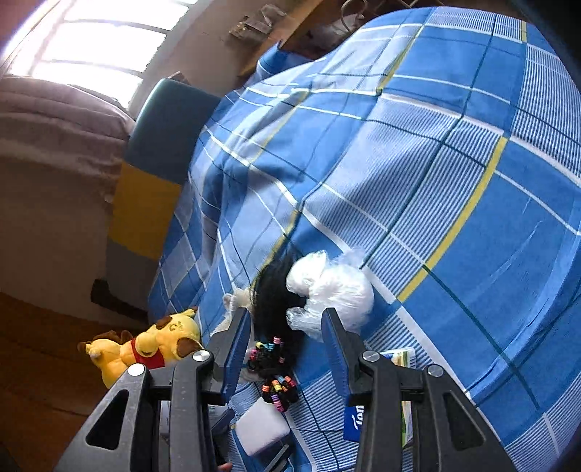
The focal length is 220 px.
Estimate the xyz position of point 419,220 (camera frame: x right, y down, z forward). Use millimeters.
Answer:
(106, -27, 153)

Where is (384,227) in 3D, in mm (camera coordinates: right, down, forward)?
(85, -22, 177)

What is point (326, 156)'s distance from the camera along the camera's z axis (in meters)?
0.246

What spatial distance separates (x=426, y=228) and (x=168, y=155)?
87.2cm

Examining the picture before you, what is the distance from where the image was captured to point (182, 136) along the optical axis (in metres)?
0.693

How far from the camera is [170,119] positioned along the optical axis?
2.134 ft

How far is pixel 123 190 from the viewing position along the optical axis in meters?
0.736

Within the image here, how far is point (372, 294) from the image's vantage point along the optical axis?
16.2 centimetres

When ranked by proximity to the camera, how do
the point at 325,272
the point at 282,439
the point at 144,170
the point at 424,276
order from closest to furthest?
the point at 424,276, the point at 325,272, the point at 282,439, the point at 144,170

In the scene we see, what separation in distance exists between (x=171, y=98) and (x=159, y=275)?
0.681 meters

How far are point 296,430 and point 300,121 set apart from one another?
0.420 metres

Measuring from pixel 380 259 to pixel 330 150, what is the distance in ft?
0.490

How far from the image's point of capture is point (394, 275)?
16.2 cm

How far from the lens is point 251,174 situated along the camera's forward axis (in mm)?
353

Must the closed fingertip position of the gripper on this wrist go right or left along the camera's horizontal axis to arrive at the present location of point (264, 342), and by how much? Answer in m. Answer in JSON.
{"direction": "left", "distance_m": 0.024}

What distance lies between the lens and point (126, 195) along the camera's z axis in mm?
748

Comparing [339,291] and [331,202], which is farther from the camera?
[331,202]

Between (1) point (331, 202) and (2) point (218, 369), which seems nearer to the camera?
(2) point (218, 369)

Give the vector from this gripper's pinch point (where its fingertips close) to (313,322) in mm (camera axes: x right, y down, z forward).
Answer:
(20, 15, 32)

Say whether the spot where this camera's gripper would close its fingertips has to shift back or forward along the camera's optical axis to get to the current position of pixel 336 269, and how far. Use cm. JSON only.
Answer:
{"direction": "forward", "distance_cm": 4.5}

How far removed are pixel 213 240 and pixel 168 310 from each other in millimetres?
342

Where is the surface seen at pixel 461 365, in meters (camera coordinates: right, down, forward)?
(0.117, 0.074, 0.100)

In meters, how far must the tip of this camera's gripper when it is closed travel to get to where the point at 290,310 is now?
0.052

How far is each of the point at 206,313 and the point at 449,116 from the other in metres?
0.501

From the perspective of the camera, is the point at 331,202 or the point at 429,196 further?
the point at 331,202

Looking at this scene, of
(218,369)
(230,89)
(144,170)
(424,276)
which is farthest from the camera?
(230,89)

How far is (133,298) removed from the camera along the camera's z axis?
994 millimetres
